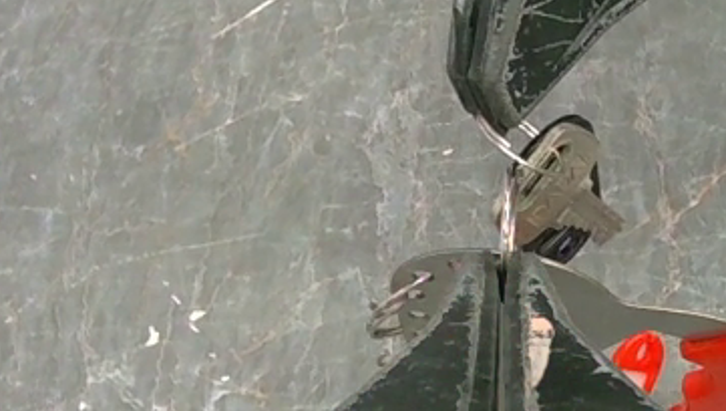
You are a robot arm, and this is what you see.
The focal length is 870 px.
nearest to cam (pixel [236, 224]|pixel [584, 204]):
Pixel [584, 204]
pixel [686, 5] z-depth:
48.4 cm
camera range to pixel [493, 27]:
13.8 cm
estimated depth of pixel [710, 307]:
38.9 cm
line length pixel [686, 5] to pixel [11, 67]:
45.2 cm
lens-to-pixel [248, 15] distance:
59.2 cm
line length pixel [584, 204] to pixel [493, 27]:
4.9 cm
